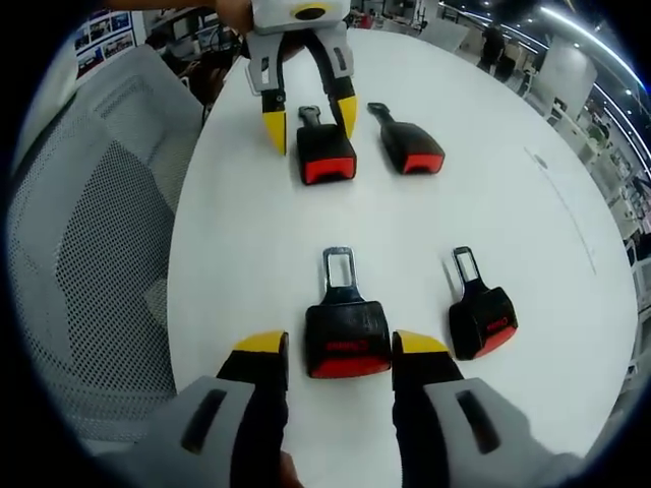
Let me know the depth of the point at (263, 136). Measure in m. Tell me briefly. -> The point at (263, 136) lies at roughly 0.24 m from the camera.
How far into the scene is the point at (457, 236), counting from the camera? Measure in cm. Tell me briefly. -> Looking through the camera, the point at (457, 236) is about 18 cm away.
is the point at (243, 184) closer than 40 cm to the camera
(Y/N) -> Y
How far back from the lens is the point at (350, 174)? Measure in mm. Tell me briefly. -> The point at (350, 174) sits 196 mm from the camera.
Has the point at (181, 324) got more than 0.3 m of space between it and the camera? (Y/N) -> N
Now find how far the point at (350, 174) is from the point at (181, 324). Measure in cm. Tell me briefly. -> Between the point at (181, 324) and the point at (350, 174), the distance is 20 cm.
